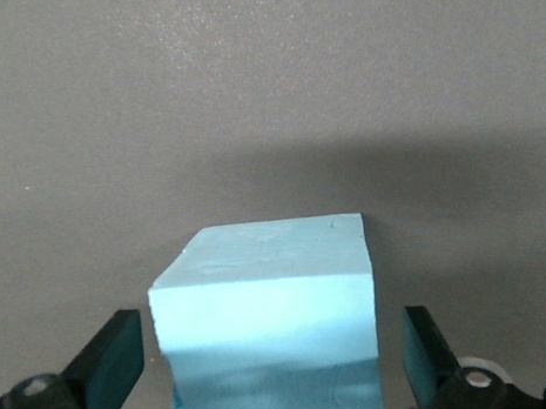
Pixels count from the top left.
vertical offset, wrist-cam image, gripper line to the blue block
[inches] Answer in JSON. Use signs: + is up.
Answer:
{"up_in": 1.2}
